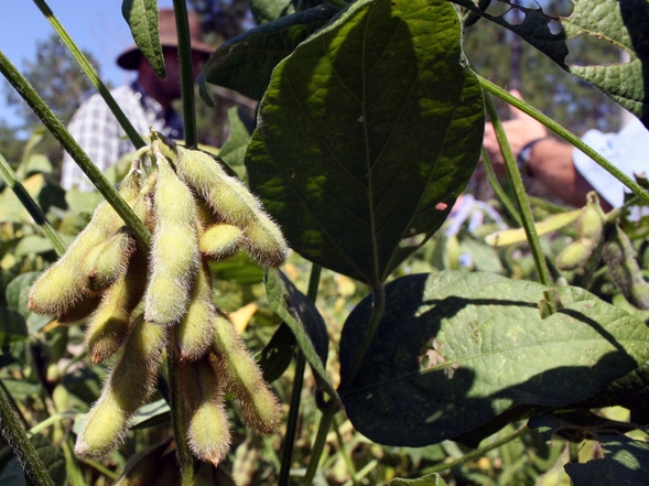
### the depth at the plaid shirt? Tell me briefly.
10.2 ft, roughly.

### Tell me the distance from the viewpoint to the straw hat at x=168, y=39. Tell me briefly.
Depth: 12.6 ft.

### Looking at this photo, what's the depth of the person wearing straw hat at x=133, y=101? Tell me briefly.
Its depth is about 10.3 ft.

